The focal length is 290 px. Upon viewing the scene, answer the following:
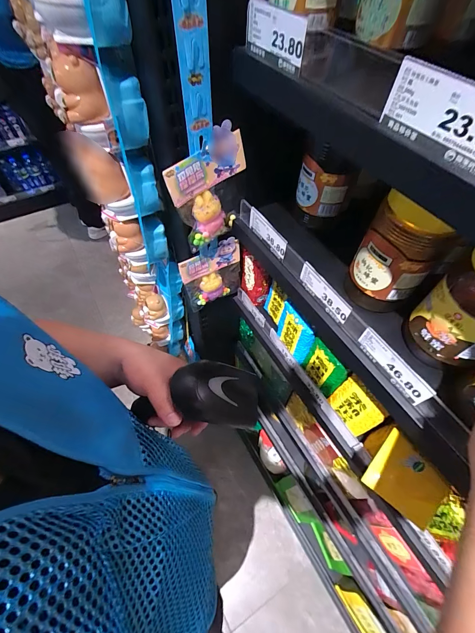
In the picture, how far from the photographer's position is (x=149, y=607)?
0.255 m

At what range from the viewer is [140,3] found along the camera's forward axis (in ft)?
0.944

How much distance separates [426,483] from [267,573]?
1061 millimetres

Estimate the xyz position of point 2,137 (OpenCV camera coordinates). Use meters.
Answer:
(-1.415, -1.080, 1.749)

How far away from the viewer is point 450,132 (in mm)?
189

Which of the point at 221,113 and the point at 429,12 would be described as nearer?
the point at 429,12

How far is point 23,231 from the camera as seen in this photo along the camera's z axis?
6.018ft

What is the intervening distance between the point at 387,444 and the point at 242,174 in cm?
44.8

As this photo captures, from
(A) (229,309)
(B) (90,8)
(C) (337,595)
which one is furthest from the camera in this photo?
(C) (337,595)

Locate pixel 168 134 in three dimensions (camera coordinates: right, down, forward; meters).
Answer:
(-0.092, -0.244, 0.388)

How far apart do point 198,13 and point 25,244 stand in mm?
1948

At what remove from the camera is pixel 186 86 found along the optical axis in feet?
1.113

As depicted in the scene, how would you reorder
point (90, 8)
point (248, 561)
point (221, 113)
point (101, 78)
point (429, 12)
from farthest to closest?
point (248, 561), point (221, 113), point (101, 78), point (90, 8), point (429, 12)

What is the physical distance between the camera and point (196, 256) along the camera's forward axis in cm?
53.8

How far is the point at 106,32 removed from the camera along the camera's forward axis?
31.2cm

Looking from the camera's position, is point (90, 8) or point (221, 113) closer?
point (90, 8)

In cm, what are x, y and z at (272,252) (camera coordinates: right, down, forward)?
(5.5, -10.2, 46.0)

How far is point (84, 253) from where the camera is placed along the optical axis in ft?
6.144

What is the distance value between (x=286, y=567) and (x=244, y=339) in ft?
3.013

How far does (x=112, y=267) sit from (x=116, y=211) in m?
1.503

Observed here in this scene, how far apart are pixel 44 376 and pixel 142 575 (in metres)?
0.200

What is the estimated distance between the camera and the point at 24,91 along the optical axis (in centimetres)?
115.8

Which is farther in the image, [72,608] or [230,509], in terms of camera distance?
[230,509]
